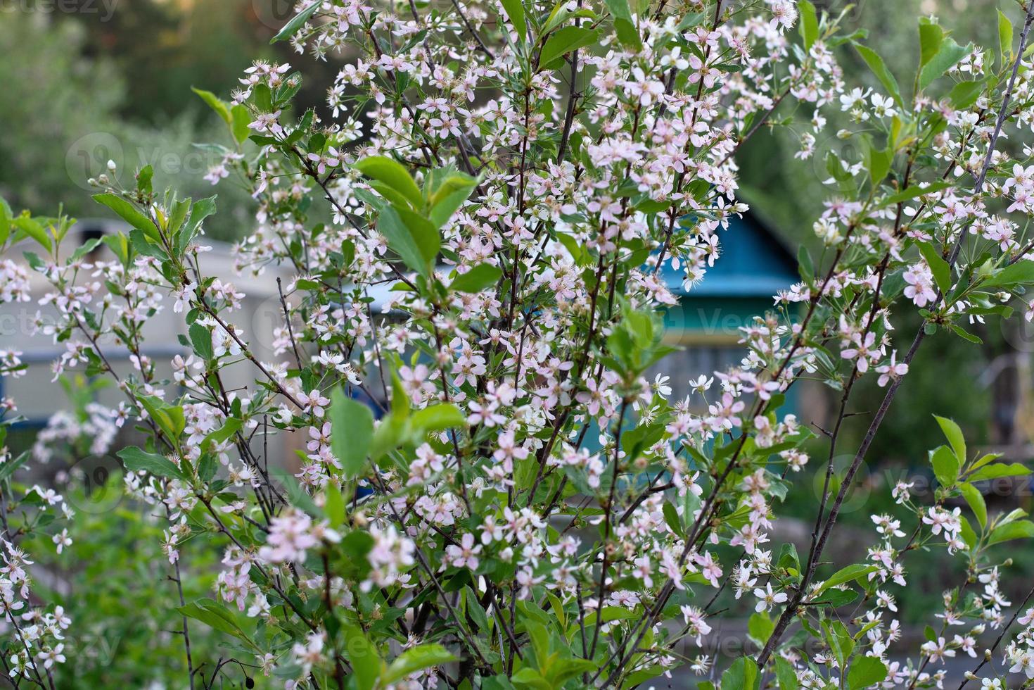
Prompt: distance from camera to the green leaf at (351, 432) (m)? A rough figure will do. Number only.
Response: 0.74

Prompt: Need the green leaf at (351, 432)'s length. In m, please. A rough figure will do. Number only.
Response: 0.05

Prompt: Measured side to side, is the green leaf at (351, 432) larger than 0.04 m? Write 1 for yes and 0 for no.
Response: 0

